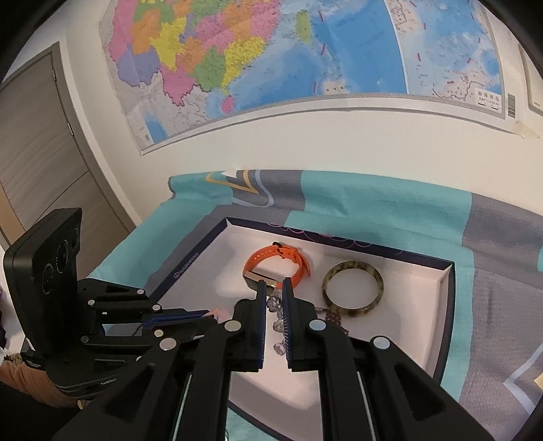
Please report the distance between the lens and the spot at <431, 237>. 20.8 cm
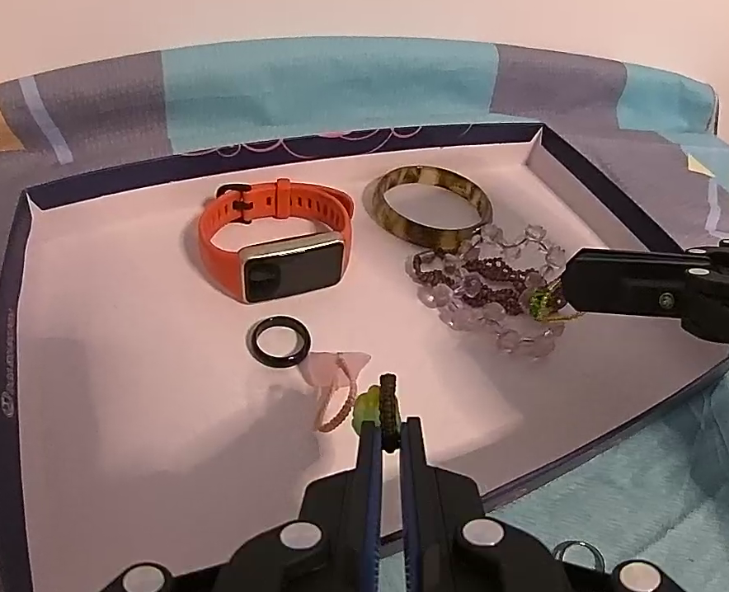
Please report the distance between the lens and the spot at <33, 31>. 23.4 cm
